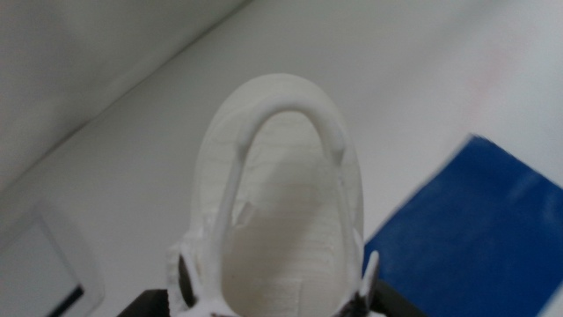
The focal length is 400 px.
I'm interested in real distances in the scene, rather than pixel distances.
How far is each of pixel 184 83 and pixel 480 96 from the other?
27.1 centimetres

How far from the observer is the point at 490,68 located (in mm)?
322

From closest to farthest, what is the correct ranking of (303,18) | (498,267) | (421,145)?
(498,267) → (421,145) → (303,18)

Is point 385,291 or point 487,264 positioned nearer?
point 385,291

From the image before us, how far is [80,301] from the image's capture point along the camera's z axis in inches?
13.66

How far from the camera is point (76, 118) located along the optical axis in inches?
14.87

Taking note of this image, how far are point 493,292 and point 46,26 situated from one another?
1.185ft

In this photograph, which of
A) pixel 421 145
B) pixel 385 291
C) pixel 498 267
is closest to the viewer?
pixel 385 291

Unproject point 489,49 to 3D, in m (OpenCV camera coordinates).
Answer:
(0.167, -0.091, 0.327)

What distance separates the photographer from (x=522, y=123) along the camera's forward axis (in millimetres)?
301

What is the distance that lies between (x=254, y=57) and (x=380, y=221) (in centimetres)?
19.9

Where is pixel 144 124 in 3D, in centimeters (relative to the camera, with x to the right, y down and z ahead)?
(-14.0, -3.6, 39.6)

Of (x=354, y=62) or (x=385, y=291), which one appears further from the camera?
(x=354, y=62)

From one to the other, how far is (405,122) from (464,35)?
0.300 feet

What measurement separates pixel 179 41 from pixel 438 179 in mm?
271

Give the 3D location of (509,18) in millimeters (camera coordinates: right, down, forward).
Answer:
(185, -117, 330)

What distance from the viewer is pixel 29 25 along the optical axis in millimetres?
280

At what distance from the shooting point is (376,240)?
0.982ft

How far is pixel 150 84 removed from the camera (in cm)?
40.2

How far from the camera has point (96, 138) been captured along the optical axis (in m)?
0.394

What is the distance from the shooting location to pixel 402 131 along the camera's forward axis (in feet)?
1.068

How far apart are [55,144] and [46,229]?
82 millimetres
